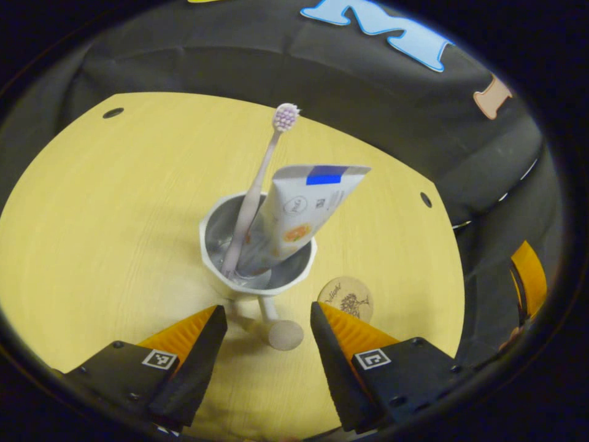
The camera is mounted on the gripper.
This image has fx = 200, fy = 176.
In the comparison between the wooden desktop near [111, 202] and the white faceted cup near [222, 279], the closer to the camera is the white faceted cup.
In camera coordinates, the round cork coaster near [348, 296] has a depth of 10.5 inches.
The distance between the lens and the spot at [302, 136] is 16.4 inches.
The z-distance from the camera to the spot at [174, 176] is 9.9 inches.
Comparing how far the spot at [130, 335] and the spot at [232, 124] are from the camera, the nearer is the spot at [130, 335].
